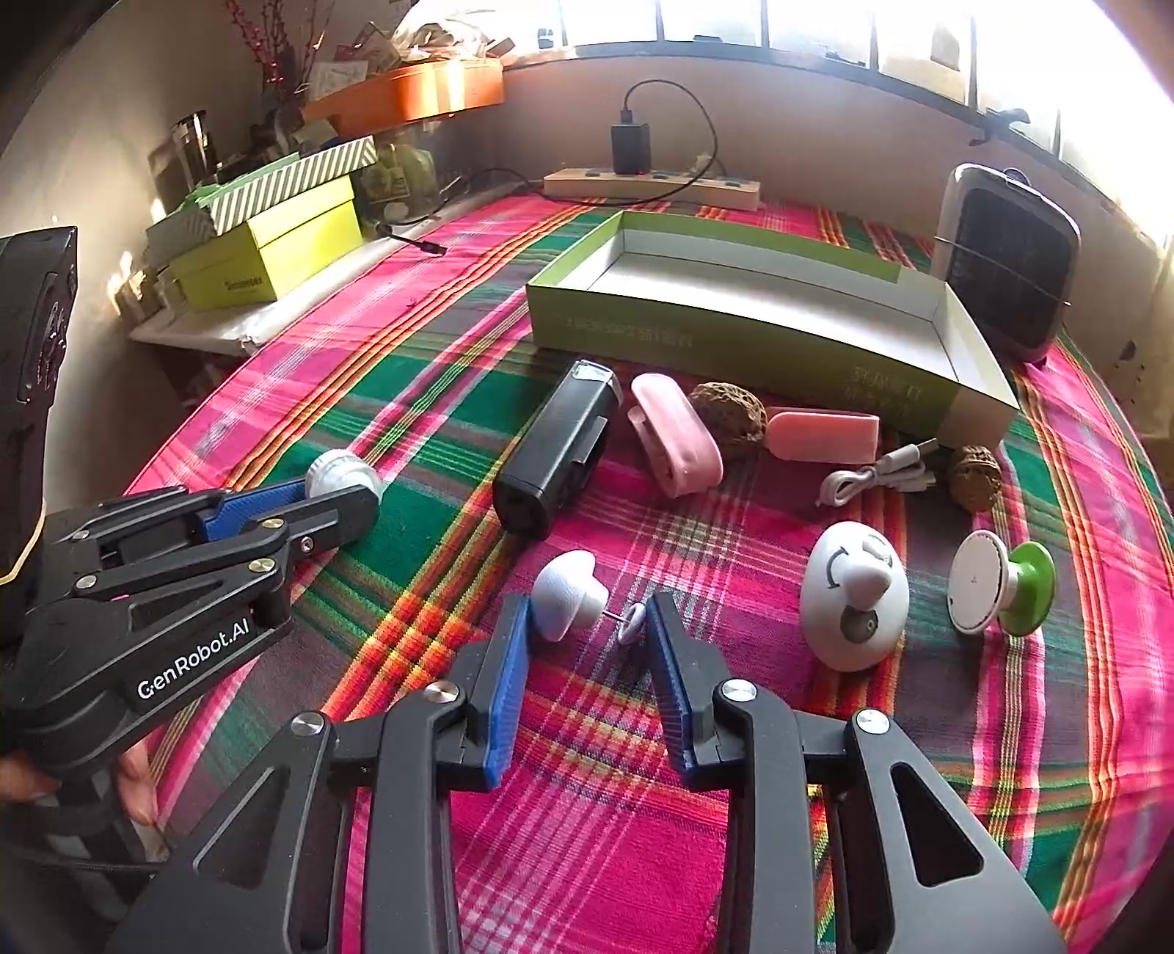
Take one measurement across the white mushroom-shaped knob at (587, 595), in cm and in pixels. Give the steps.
True span ≈ 2.0 cm
Edge pixels: (586, 628), (589, 552)
Span in the image = sqrt((589 - 586)^2 + (628 - 552)^2) = 76 px
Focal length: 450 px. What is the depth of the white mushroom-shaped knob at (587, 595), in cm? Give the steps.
Depth = focal length * true span / span in the image = 450 * 2.0 / 76 = 11.8 cm
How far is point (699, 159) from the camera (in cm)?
40.9
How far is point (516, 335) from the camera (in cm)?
23.3
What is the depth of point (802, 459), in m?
0.148
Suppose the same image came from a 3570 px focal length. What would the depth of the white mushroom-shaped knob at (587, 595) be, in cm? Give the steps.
Depth = focal length * true span / span in the image = 3570 * 2.0 / 76 = 93.9 cm
